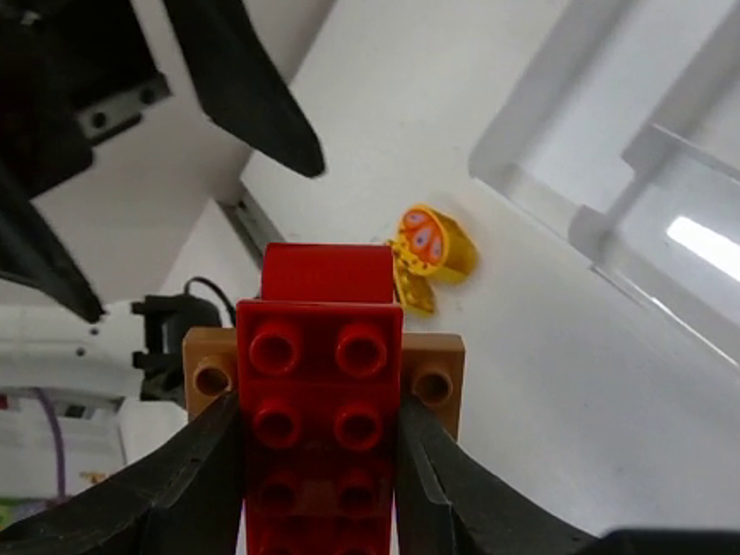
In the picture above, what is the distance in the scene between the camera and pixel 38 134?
0.721 ft

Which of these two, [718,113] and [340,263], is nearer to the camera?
[340,263]

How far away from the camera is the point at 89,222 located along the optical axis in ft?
2.521

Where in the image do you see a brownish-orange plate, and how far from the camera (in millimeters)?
(436, 376), 149 millimeters

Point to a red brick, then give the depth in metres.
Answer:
(320, 446), 0.136 metres

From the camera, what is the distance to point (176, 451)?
0.103m

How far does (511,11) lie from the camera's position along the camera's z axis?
0.536 meters

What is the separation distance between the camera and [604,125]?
1.452 ft

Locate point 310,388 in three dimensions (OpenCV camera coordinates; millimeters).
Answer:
(-12, 22, 132)

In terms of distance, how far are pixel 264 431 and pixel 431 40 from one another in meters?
0.529

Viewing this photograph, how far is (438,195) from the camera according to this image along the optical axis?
0.541 m

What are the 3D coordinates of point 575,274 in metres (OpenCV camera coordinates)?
(0.130, -0.002, 0.430)

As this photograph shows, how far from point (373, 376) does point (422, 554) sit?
51mm

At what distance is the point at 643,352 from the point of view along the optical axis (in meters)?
0.383

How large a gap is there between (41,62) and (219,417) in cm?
15.2

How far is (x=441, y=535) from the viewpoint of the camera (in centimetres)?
7.3

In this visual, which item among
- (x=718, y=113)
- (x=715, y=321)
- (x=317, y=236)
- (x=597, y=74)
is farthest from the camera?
(x=317, y=236)

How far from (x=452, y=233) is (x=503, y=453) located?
15.8 cm

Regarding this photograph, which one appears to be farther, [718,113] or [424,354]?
[718,113]
